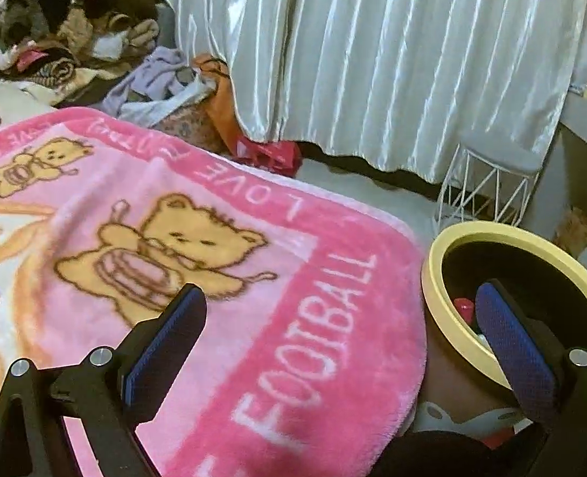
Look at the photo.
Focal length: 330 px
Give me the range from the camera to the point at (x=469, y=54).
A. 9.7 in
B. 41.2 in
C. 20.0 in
B
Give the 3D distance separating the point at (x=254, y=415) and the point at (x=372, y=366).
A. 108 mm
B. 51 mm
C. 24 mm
A
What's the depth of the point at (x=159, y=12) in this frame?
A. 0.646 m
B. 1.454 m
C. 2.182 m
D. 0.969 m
B
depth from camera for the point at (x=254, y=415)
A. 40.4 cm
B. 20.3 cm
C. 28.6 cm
B
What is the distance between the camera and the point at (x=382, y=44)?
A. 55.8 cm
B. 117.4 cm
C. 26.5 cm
B
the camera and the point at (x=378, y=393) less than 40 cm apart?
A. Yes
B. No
A
